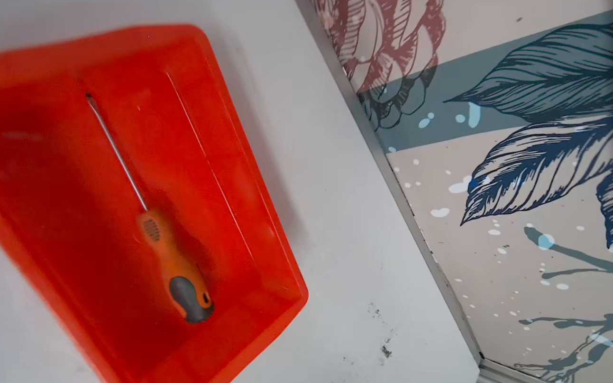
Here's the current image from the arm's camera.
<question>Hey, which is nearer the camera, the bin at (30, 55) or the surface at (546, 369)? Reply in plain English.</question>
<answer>Should be the bin at (30, 55).</answer>
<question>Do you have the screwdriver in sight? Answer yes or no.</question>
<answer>Yes.</answer>
